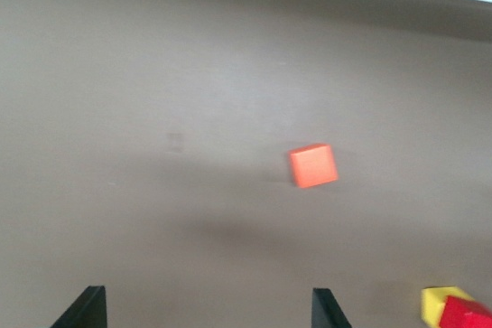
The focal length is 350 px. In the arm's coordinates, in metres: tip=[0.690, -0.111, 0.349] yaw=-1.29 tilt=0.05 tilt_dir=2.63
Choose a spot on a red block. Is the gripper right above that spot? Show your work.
Red block: pixel (468, 323)
Going straight down, the gripper lands at: (233, 174)
Gap right in the picture: about 0.293 m
Gap up in the picture: about -0.178 m
Picture right, in the arm's axes = (cos(yaw), sin(yaw)) = (cos(-1.29), sin(-1.29)) = (0.277, -0.961)
Picture up, in the arm's axes = (-sin(yaw), cos(yaw)) = (0.961, 0.277)
Move = gap right * picture right + gap up * picture up = 0.293 * (0.277, -0.961) + (-0.178) * (0.961, 0.277) = (-0.090, -0.331) m
New position = tip + move = (0.690, -0.111) + (-0.090, -0.331) = (0.600, -0.442) m
Length of the move = sqrt((-0.090)^2 + (-0.331)^2) = 0.343 m
Lined up (within 0.02 m)? 0.343 >= 0.02, so no
